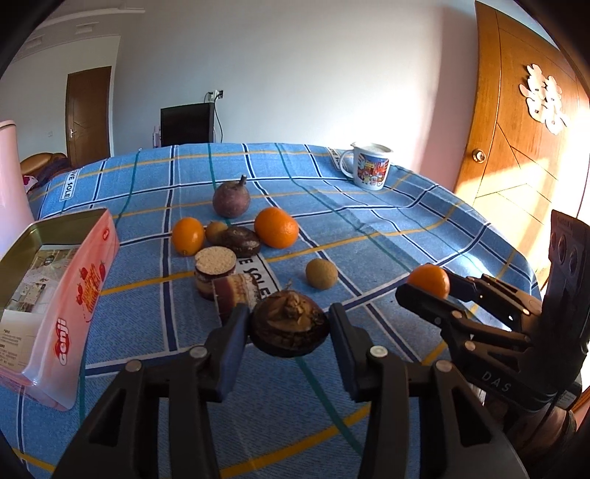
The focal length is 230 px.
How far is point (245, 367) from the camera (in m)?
0.12
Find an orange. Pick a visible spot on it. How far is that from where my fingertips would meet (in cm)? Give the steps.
Where the fingertips would meet: at (288, 310), depth ~ 13.1 cm
Orange: at (275, 227), depth ~ 21.8 cm
Ahead = object depth - fingertip depth = 21.8 - 13.1 = 8.7 cm
Right of the fingertips ~ -1.3 cm
Down from the fingertips ~ -5.9 cm
Straight-line distance = sqrt(ahead**2 + right**2 + down**2) = sqrt(8.7**2 + (-1.3)**2 + (-5.9)**2) = 10.6 cm
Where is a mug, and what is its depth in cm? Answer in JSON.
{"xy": [371, 162], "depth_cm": 43.5}
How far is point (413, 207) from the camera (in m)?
0.41
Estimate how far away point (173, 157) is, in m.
0.38
